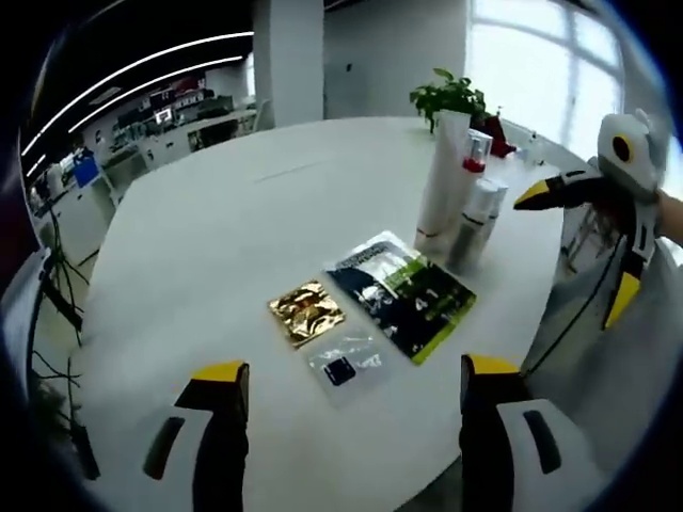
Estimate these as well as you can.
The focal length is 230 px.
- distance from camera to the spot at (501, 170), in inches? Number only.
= 25.8
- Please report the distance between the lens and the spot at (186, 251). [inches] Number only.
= 11.6
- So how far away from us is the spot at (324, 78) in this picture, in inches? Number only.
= 112.8
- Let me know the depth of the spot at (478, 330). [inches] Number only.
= 8.3
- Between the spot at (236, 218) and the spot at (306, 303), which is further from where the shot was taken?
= spot at (236, 218)
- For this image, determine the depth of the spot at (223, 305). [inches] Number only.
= 9.0
